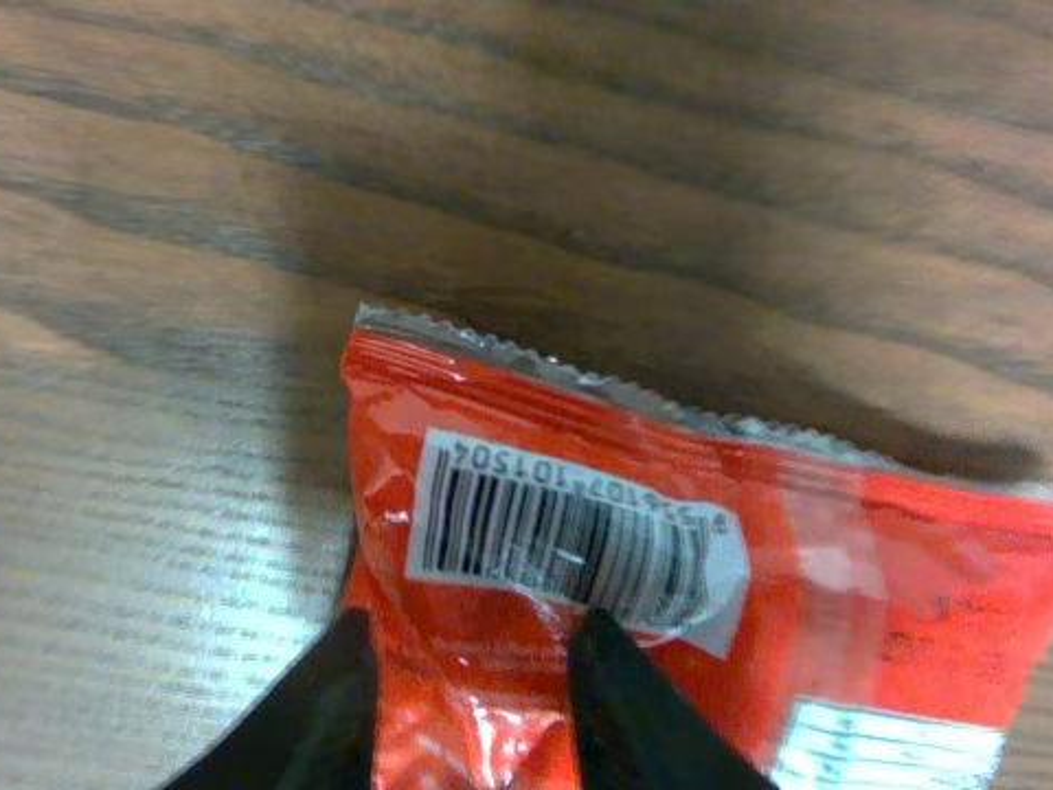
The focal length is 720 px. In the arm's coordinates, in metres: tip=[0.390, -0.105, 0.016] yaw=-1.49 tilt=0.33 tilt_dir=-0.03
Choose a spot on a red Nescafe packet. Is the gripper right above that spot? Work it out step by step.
Red Nescafe packet: pixel (839, 589)
Where the gripper would land: (459, 648)
Error right in the image ≈ 0.056 m
Error up in the image ≈ 0.006 m
Image right, in the arm's axes = (cos(yaw), sin(yaw)) = (cos(-1.49), sin(-1.49)) = (0.081, -0.997)
Image up, in the arm's axes = (-sin(yaw), cos(yaw)) = (0.997, 0.081)
Move = error right · image right + error up · image up = 0.056 · (0.081, -0.997) + 0.006 · (0.997, 0.081) = (0.011, -0.055) m
Target = tip + move = (0.390, -0.105) + (0.011, -0.055) = (0.401, -0.160) m
Length of the move = √(0.011² + (-0.055)²) = 0.056 m
Lined up (within 0.02 m)? 0.056 ≥ 0.02, so no
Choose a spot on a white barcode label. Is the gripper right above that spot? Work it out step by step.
White barcode label: pixel (536, 525)
Where the gripper would land: (459, 648)
Error right in the image ≈ 0.010 m
Error up in the image ≈ 0.017 m
Image right, in the arm's axes = (cos(yaw), sin(yaw)) = (cos(-1.49), sin(-1.49)) = (0.081, -0.997)
Image up, in the arm's axes = (-sin(yaw), cos(yaw)) = (0.997, 0.081)
Move = error right · image right + error up · image up = 0.010 · (0.081, -0.997) + 0.017 · (0.997, 0.081) = (0.018, -0.009) m
Target = tip + move = (0.390, -0.105) + (0.018, -0.009) = (0.408, -0.114) m
Length of the move = √(0.018² + (-0.009)²) = 0.02012 m
Lined up (within 0.02 m)? 0.02012 ≥ 0.02, so no
